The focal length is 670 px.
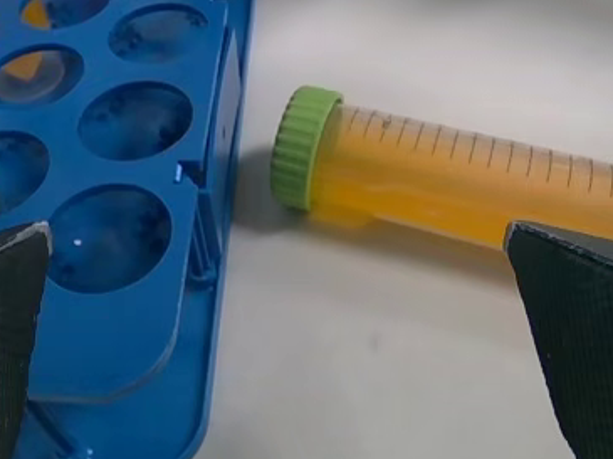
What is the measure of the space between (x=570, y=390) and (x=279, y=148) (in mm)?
107

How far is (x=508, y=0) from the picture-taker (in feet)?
0.847

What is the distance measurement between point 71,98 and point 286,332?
82 millimetres

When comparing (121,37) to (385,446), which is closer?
(385,446)

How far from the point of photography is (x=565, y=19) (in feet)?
0.824

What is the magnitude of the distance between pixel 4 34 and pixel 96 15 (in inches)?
1.10

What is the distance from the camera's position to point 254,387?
16.6 centimetres

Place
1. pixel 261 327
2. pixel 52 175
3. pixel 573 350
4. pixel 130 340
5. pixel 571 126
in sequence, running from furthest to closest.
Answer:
pixel 571 126 → pixel 261 327 → pixel 52 175 → pixel 130 340 → pixel 573 350

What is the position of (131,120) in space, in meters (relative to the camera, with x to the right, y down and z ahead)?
(-0.046, -0.029, 0.171)

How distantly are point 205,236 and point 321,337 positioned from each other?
3.9cm

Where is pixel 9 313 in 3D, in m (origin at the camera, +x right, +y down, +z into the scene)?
(-0.037, 0.011, 0.080)

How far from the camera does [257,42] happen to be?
0.810 feet

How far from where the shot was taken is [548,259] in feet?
0.310

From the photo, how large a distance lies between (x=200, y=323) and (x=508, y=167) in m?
0.089

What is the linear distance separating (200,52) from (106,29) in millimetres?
31

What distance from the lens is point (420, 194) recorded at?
180 millimetres

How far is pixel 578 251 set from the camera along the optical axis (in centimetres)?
8.8

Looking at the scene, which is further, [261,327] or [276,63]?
[276,63]

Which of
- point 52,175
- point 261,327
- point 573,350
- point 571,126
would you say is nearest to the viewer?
point 573,350

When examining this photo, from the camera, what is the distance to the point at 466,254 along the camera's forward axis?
18.9 centimetres

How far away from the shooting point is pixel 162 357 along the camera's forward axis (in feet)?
0.395

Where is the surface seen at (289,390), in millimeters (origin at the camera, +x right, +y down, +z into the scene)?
(-4, 39, 165)

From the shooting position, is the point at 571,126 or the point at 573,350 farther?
the point at 571,126
